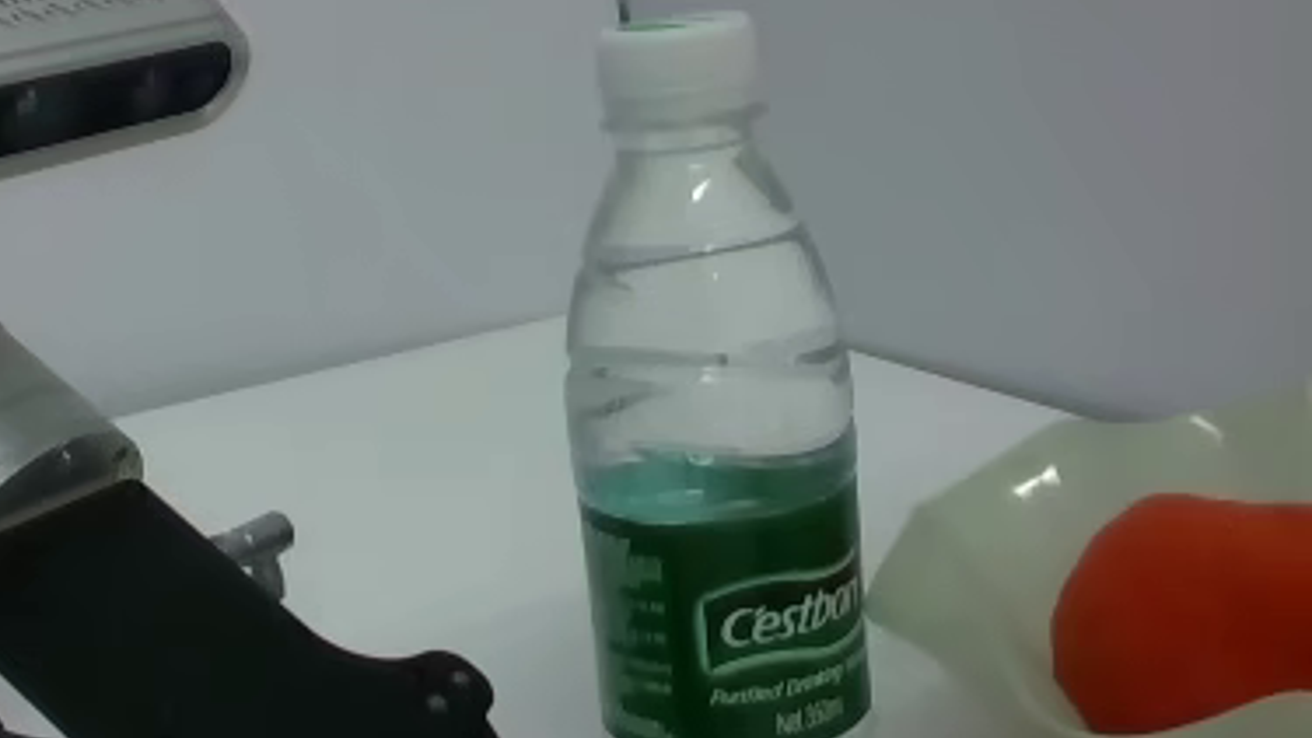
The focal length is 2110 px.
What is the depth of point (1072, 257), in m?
0.73
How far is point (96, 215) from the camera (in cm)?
87.8
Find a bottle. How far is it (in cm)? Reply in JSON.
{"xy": [711, 407], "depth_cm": 41.9}
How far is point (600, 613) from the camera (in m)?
0.45
